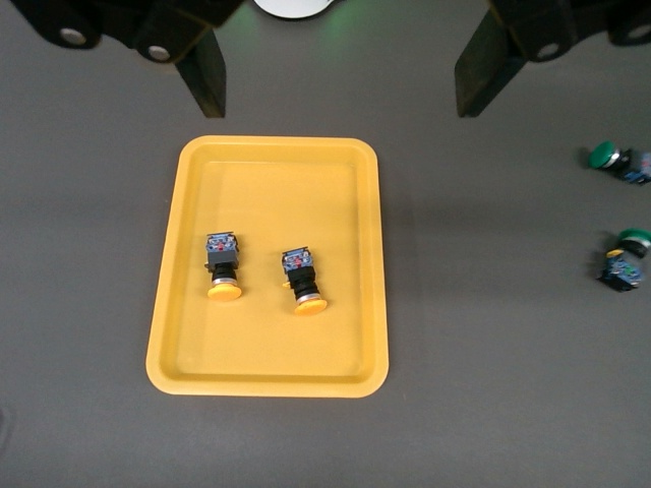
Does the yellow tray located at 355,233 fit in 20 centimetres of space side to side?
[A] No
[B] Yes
A
